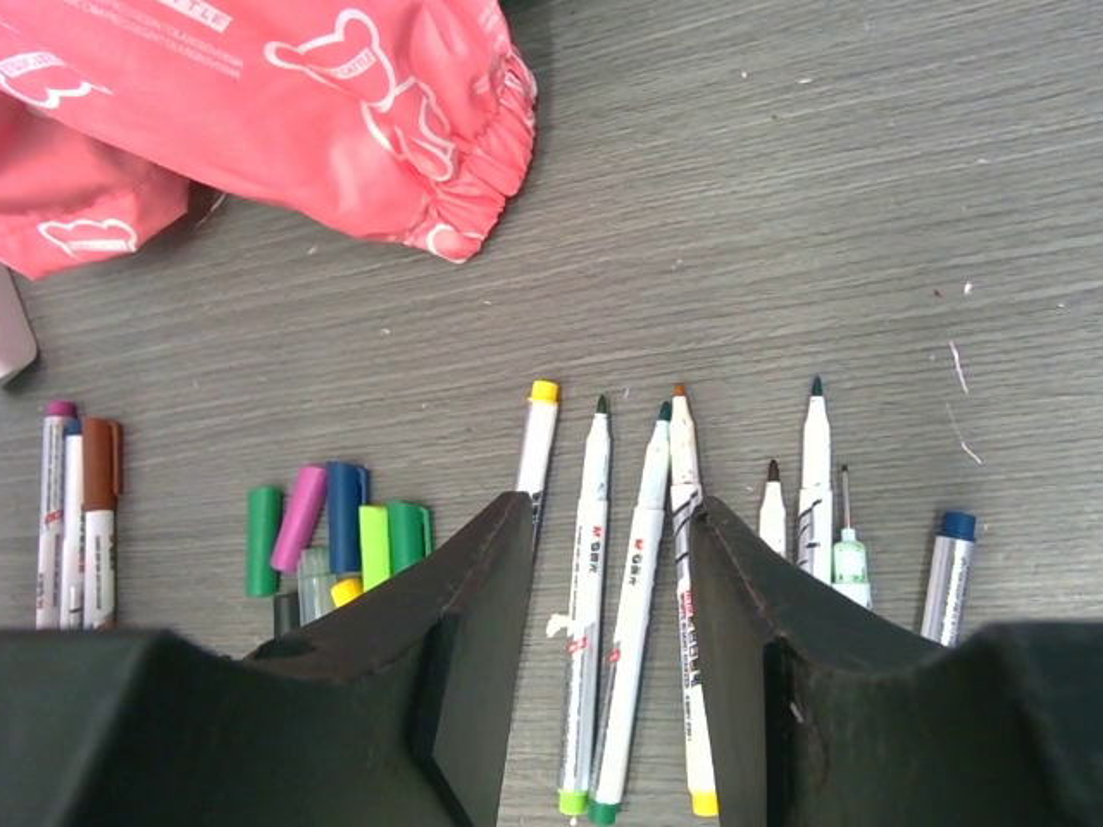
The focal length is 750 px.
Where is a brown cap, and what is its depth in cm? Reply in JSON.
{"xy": [99, 429], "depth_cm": 31.7}
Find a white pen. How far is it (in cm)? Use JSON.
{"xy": [636, 593], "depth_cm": 23.9}
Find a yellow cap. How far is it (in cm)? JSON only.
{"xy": [545, 388], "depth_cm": 25.6}
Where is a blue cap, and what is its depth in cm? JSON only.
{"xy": [955, 526], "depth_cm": 21.2}
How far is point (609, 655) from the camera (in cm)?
24.6
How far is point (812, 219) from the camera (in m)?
0.245
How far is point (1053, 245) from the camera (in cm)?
22.2
